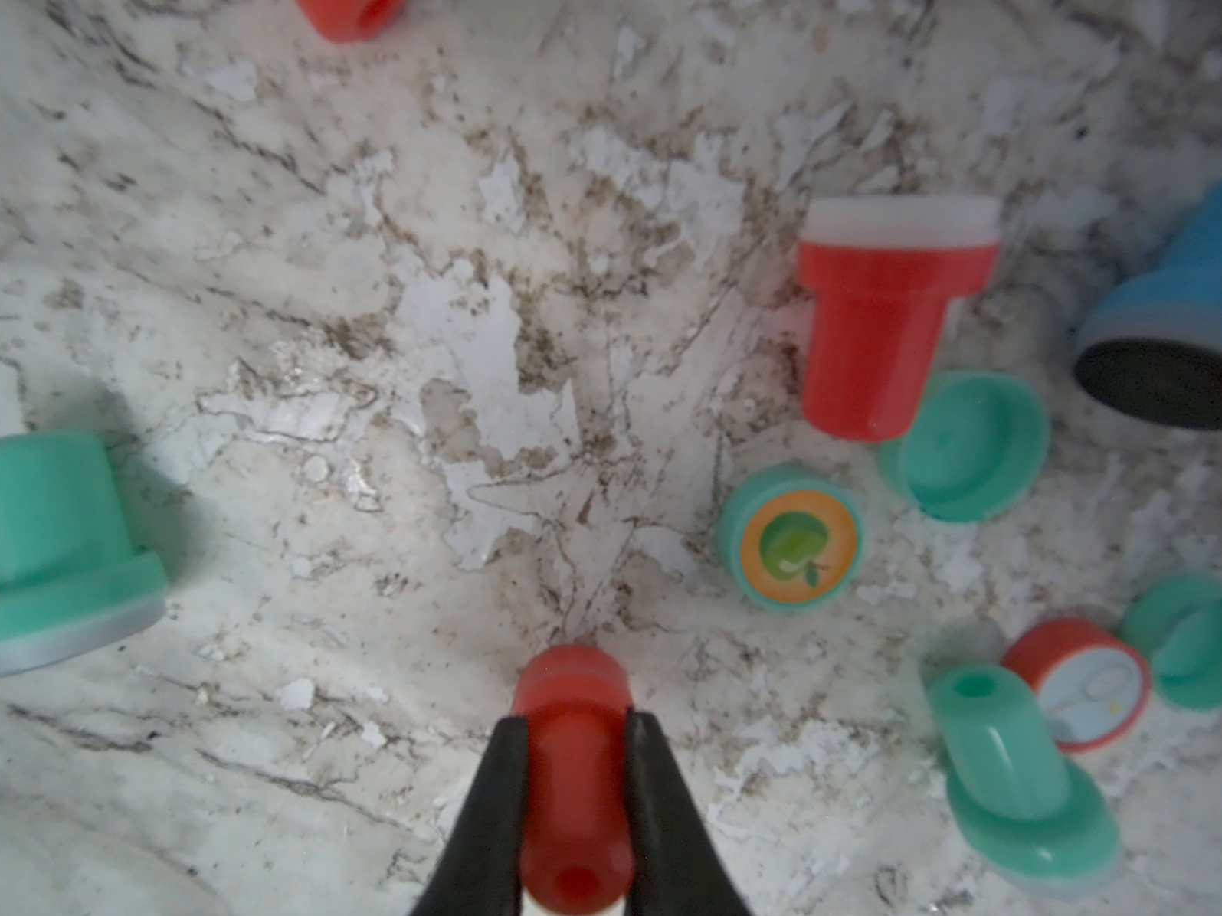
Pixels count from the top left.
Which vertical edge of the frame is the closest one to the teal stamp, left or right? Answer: Left
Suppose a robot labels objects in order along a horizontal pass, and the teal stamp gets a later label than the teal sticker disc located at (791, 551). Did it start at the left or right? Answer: Right
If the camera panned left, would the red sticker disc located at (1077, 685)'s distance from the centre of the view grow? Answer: Yes
